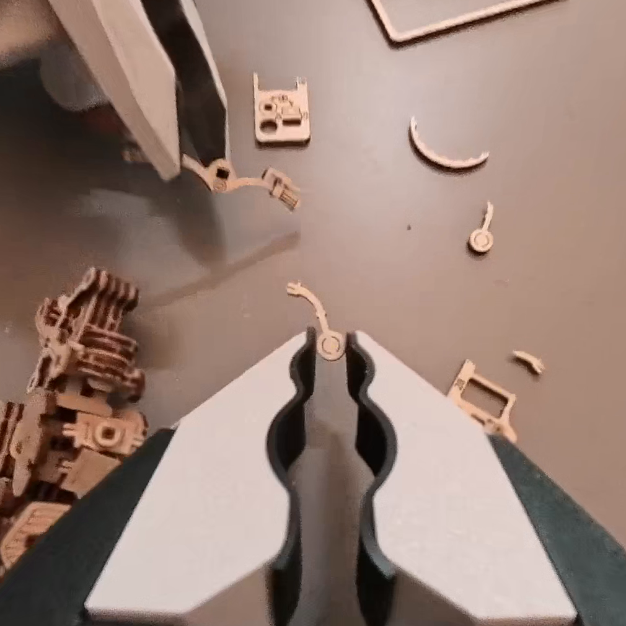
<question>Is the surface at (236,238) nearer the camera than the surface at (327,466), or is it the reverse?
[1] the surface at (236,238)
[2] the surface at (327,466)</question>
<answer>2</answer>
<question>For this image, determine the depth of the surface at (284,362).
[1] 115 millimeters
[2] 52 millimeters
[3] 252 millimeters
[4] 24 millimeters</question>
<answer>1</answer>
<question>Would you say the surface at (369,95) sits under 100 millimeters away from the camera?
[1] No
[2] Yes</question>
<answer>1</answer>
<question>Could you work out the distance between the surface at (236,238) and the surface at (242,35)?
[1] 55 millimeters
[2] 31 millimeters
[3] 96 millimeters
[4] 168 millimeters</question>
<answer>3</answer>
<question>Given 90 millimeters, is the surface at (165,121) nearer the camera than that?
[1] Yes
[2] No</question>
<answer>2</answer>
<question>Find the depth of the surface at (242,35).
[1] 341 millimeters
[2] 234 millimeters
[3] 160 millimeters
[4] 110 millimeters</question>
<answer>2</answer>
